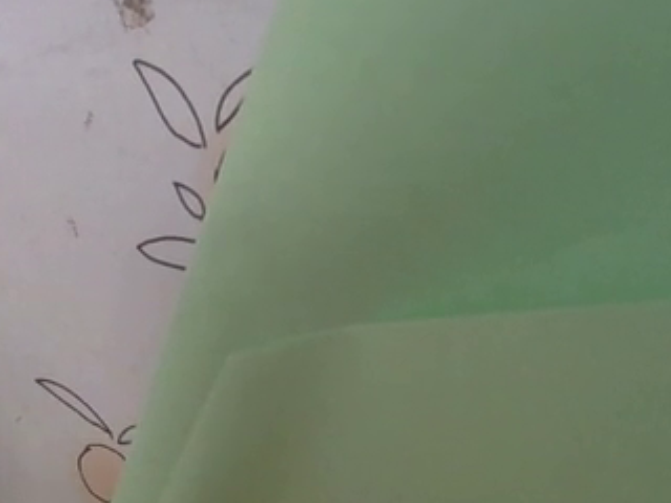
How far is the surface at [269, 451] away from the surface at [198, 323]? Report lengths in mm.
15 millimetres.
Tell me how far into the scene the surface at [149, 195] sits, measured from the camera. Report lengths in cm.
8.2 centimetres.
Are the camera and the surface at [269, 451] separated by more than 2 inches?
Yes.
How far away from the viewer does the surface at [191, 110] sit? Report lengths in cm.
7.8 centimetres.
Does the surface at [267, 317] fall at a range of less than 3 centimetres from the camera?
No.
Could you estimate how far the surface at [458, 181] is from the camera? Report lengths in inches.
2.7 inches.
